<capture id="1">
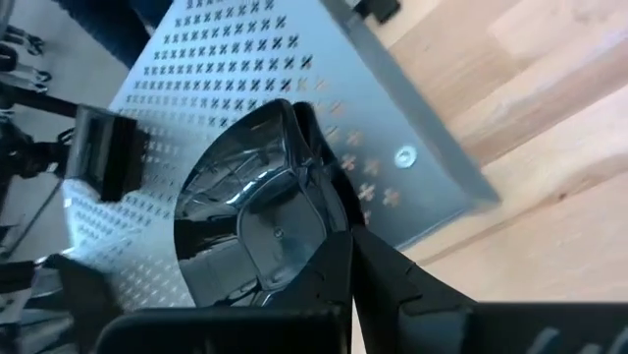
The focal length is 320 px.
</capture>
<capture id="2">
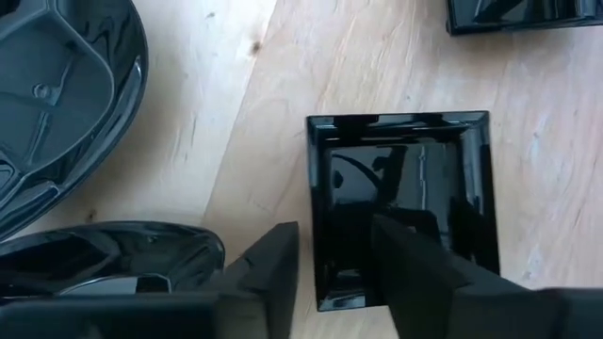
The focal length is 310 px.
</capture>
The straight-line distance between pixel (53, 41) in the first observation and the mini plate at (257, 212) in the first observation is 3028 millimetres.
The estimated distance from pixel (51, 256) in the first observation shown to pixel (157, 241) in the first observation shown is 88 millimetres.
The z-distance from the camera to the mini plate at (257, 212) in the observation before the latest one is 137 millimetres.
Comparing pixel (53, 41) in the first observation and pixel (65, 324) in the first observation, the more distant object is pixel (53, 41) in the first observation.
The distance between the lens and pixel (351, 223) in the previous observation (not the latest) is 127 millimetres.
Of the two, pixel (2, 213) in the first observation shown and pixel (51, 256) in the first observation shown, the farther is pixel (2, 213) in the first observation shown.
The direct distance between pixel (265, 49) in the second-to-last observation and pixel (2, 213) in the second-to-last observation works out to 3598 millimetres.
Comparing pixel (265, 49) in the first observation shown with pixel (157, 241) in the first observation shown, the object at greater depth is pixel (157, 241) in the first observation shown.
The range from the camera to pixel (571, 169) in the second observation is 119 millimetres.
